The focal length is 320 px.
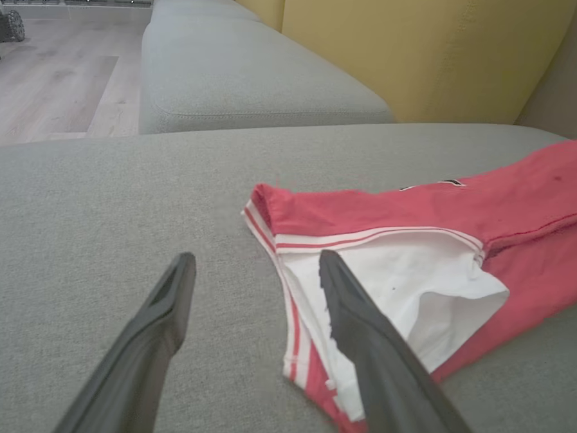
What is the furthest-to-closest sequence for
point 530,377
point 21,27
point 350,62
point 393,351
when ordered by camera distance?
1. point 21,27
2. point 350,62
3. point 530,377
4. point 393,351

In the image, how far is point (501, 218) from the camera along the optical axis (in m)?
0.28

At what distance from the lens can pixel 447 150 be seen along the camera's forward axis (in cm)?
45.7

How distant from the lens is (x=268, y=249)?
0.26 meters

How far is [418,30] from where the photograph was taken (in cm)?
72.6

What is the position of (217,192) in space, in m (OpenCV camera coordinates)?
(-0.070, -0.024, 0.307)

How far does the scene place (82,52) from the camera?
2.04 meters

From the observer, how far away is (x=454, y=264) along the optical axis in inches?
8.97

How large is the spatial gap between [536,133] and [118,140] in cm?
74.7

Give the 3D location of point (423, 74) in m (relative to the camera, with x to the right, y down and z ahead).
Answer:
(0.293, -0.309, 0.726)

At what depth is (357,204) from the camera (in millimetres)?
281

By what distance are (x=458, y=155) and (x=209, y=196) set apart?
346 mm

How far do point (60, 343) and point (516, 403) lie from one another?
0.29m

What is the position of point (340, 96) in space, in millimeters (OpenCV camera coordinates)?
(113, -266, 722)

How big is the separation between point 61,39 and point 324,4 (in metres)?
2.30

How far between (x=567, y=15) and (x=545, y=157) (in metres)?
0.60

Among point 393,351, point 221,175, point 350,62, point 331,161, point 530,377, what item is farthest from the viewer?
point 350,62

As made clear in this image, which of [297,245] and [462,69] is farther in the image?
[462,69]

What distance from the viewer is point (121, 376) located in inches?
2.24

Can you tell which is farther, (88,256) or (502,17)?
(502,17)

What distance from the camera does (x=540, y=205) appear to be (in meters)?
0.29

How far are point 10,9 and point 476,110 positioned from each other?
122.49 inches

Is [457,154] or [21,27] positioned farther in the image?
[21,27]
